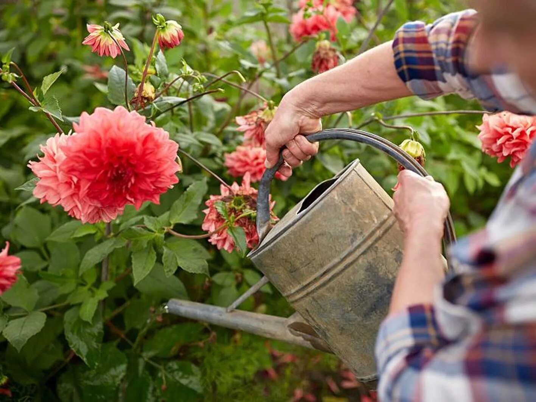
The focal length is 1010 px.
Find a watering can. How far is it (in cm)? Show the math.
Location: (326, 261)
Endpoints: (281, 339), (395, 146)
Apparent size = √((395 - 281)² + (339 - 146)²) = 224 px
Real size ≈ 34.6 cm
Depth = focal length × real size / apparent size = 1010 × 34.6 / 224 = 156.0 cm
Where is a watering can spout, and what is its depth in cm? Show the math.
Location: (251, 322)
Endpoints: (166, 305), (328, 346)
Apparent size = √((328 - 166)² + (346 - 305)²) = 167 px
Real size ≈ 29.4 cm
Depth = focal length × real size / apparent size = 1010 × 29.4 / 167 = 177.8 cm
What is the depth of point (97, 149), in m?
1.475
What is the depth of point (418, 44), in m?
1.510
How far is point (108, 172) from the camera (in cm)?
149.5
